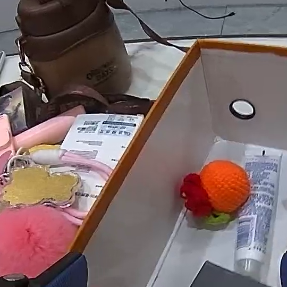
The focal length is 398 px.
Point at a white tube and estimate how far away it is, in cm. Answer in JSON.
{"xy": [255, 212], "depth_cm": 30.8}
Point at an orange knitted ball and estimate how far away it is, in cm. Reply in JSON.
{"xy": [224, 182], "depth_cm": 30.0}
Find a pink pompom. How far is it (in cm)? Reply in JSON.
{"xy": [26, 240], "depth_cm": 27.5}
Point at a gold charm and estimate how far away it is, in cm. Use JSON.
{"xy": [40, 185], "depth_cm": 31.4}
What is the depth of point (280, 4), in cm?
130.0
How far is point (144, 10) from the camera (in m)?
1.408
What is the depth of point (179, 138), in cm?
30.5
